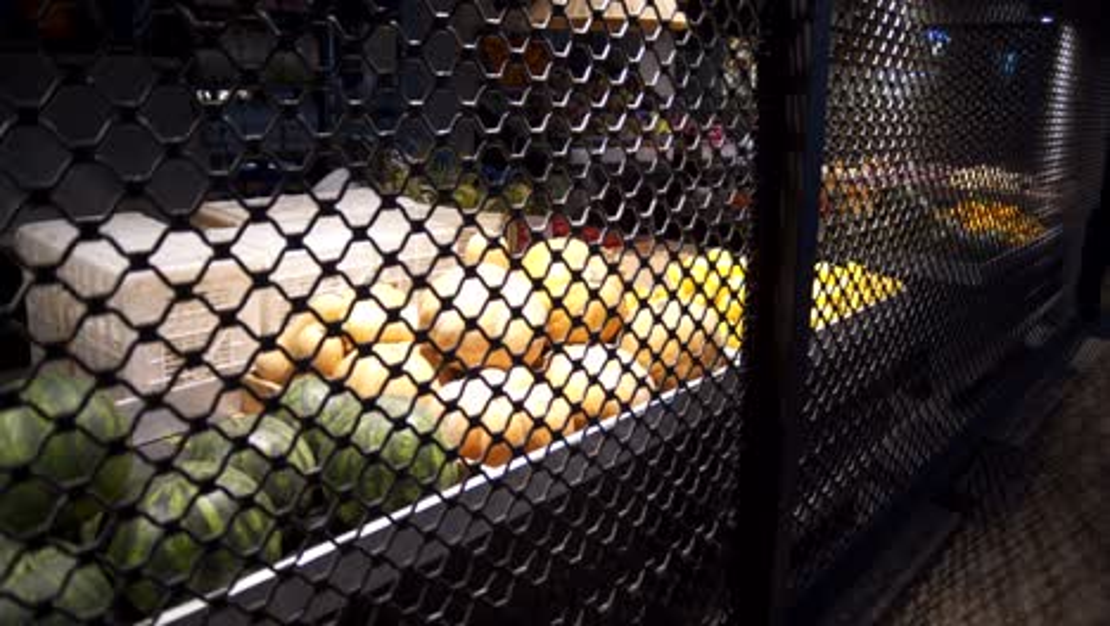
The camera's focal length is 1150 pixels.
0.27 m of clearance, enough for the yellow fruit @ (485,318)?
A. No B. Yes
B
